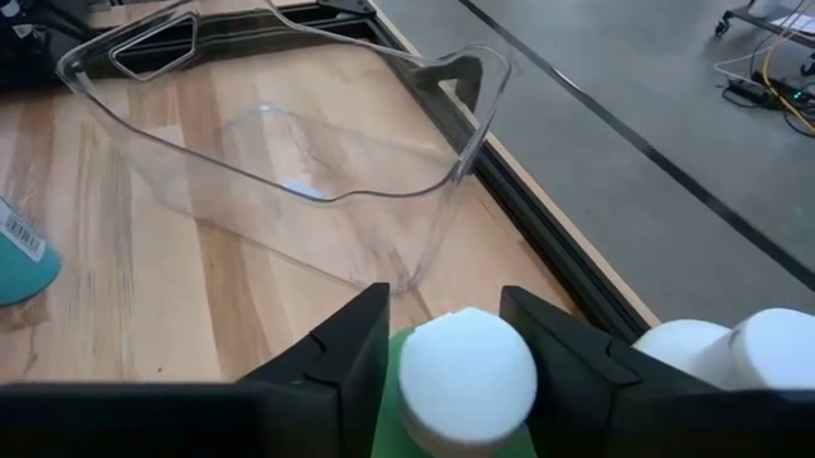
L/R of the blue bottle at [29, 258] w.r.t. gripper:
Left
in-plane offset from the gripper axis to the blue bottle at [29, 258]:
10 in left; 2 in down
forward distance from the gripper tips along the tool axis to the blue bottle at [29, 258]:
5 in
